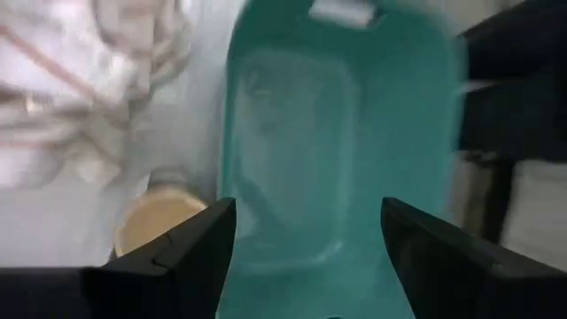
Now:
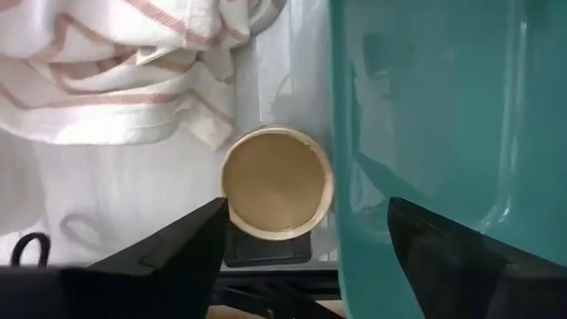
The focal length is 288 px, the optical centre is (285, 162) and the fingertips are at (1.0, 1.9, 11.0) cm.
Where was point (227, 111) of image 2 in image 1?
[117, 153]
